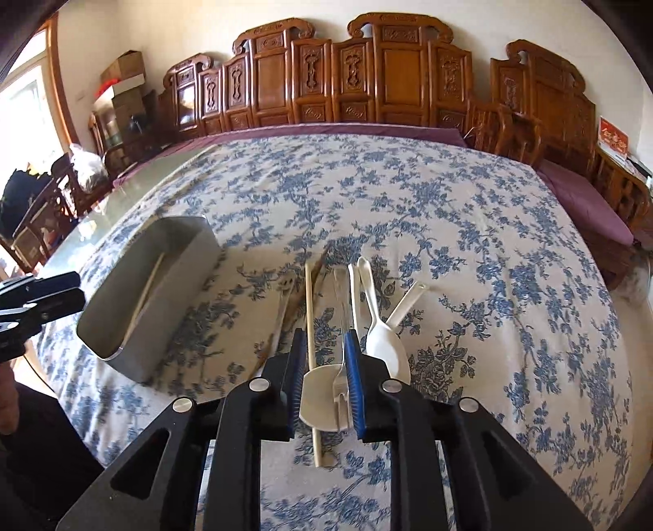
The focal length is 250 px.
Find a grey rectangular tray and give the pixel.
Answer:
(179,293)

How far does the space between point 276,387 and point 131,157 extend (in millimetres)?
2017

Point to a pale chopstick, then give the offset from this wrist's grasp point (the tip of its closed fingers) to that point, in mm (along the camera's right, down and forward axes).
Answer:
[311, 327], offset (-13, 11, 98)

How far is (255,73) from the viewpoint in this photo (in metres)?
1.070

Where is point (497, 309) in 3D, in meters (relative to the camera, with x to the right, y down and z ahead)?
(0.180, 0.035, 0.216)

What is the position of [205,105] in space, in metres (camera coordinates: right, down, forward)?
(-0.800, -1.139, 1.259)

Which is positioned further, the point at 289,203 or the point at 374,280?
the point at 289,203

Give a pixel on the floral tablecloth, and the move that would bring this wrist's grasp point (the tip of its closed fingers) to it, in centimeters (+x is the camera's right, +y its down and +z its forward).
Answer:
(449, 213), offset (18.0, -12.8, 19.7)

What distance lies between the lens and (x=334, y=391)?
0.573 feet

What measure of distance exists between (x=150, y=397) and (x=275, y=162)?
19.59 inches

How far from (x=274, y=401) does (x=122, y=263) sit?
319 mm

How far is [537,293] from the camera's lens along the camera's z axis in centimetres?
21.9

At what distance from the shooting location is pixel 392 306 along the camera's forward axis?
23.6cm

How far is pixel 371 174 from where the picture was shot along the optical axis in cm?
42.5

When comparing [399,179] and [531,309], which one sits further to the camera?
[399,179]

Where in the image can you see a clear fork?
[341,380]

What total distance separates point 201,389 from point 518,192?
59.5cm

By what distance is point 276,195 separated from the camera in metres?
0.394

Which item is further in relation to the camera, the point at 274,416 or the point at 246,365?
the point at 246,365

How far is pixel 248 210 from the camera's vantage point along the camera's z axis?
381 mm

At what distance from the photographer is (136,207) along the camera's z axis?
1.583ft
